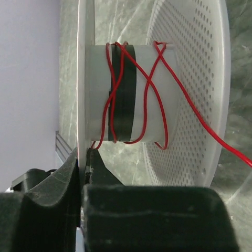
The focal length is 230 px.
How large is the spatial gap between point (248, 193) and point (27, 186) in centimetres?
39.6

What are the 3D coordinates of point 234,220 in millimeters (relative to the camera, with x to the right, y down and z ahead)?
(88, 77, 199)

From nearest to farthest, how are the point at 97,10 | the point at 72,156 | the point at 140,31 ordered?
1. the point at 72,156
2. the point at 140,31
3. the point at 97,10

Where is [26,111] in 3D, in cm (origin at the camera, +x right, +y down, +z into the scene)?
(-31.6, -4.6, 68.8)

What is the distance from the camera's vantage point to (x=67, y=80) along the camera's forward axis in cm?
61.1

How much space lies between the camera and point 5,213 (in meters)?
0.031

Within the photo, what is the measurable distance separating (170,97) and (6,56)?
631mm

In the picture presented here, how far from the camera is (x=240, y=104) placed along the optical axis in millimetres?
189

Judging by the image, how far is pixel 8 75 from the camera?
2.094ft

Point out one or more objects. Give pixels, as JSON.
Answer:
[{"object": "black band", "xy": [124, 94]}]

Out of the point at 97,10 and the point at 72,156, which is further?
the point at 97,10

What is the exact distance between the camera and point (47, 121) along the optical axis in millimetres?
729

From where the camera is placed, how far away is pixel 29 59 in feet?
2.152

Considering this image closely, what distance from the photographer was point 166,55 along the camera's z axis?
0.158m

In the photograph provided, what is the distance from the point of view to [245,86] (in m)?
0.184

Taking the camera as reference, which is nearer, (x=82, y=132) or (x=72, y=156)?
(x=82, y=132)

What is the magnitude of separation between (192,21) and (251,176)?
0.123 meters

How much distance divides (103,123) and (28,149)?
654mm
